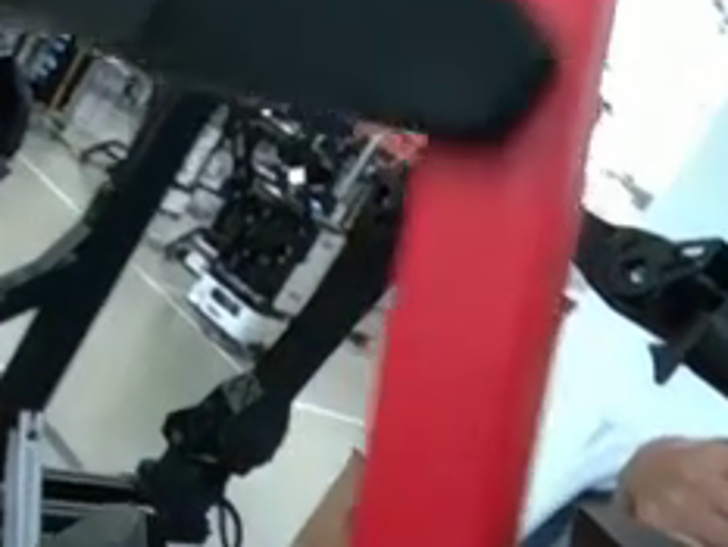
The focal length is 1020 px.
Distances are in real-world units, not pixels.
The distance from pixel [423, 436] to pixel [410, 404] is 0.4 cm.
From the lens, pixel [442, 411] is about 10.1 cm away.
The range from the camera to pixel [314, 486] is 398.8 cm.
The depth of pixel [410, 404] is 10.3 cm.
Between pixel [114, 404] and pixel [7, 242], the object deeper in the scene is pixel [7, 242].
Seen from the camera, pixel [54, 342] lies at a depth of 73.1 cm.
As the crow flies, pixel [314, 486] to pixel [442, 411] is 398.2 cm.
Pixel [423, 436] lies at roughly 10.1 cm from the camera.
